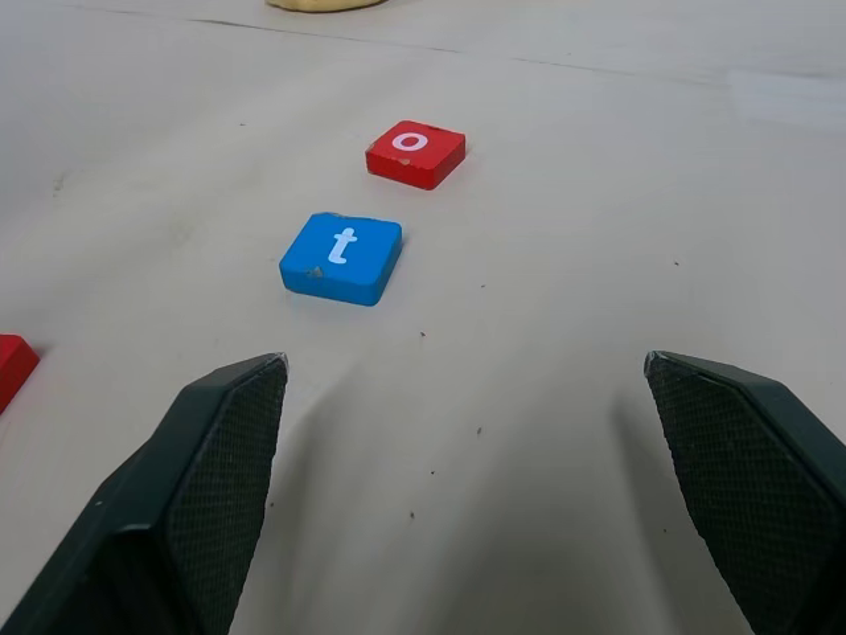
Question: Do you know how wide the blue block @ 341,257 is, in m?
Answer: About 0.031 m

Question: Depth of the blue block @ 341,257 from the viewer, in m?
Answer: About 0.151 m

